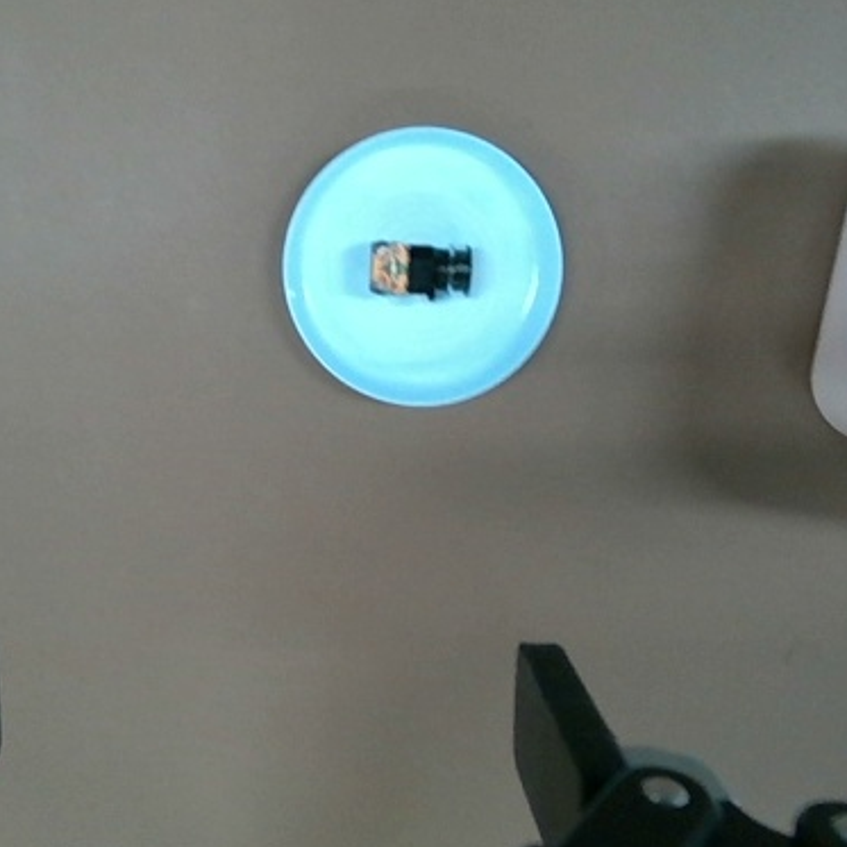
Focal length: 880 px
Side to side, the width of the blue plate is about 19 cm.
